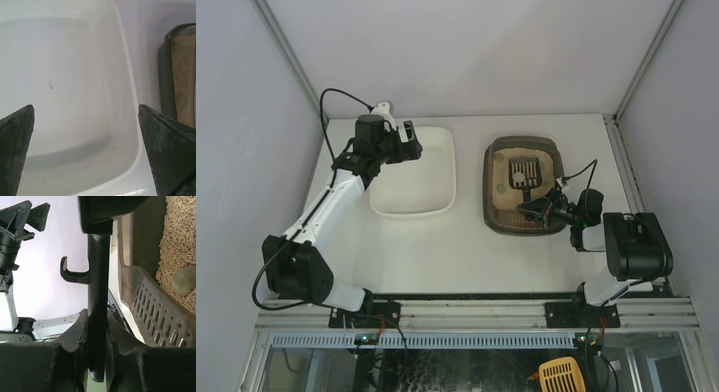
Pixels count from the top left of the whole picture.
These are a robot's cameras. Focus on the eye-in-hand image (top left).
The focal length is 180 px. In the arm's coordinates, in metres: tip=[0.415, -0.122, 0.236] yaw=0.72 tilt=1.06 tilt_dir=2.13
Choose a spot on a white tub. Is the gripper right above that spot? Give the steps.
White tub: pixel (125, 69)
Where the gripper would land: (59, 113)
Gap right in the image ≈ 0.114 m
Gap up in the image ≈ 0.080 m
Image right, in the arm's axes = (cos(yaw), sin(yaw)) = (cos(0.72), sin(0.72)) = (0.752, 0.659)
Image up, in the arm's axes = (-sin(yaw), cos(yaw)) = (-0.659, 0.752)
Move = gap right × image right + gap up × image up = 0.114 × (0.752, 0.659) + 0.080 × (-0.659, 0.752) = (0.033, 0.135) m
Goal = tip + move = (0.415, -0.122) + (0.033, 0.135) = (0.448, 0.013) m
Distance to move = √(0.033² + 0.135²) = 0.139 m
Lined up (within 0.02 m)? 0.139 ≥ 0.02, so no
